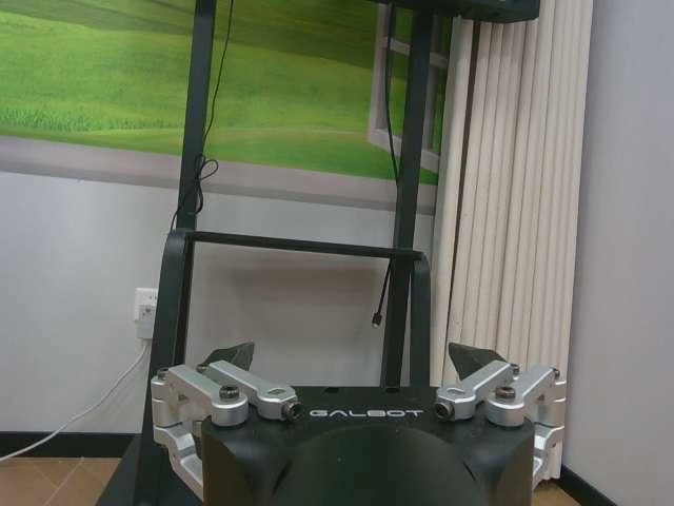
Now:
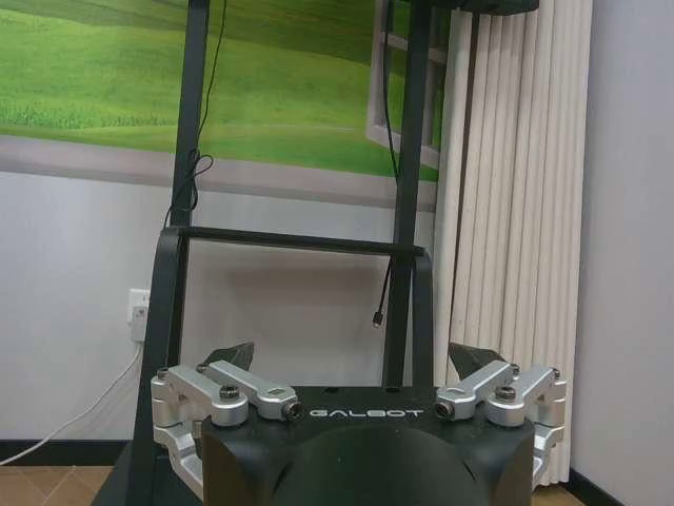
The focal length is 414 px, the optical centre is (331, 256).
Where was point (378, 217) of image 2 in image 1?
[378, 220]
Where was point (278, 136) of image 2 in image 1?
[282, 139]
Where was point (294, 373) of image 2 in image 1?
[294, 374]
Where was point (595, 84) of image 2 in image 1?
[594, 91]
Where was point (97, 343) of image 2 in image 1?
[105, 340]
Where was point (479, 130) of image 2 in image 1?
[479, 136]
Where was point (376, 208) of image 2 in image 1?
[376, 210]
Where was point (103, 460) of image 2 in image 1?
[111, 452]
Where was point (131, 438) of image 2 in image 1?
[139, 431]
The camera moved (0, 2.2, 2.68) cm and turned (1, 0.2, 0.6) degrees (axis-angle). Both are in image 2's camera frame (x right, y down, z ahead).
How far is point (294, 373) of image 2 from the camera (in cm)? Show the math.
Same point in image 1: (294, 374)
Lens distortion: small
Corrected for the turn = (294, 374) rotated by (-1, -0.2, -0.6) degrees = (294, 382)
Shift in y = 382 - 373 = 9 px, too small to triangulate
Estimated depth ≈ 107.6 cm
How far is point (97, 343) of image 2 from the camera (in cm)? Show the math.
Same point in image 1: (105, 340)
Lens distortion: small
Corrected for the turn = (105, 340) rotated by (-1, -0.2, -0.6) degrees = (103, 350)
Shift in y = 350 - 343 = 7 px, too small to triangulate
Estimated depth ≈ 99.6 cm
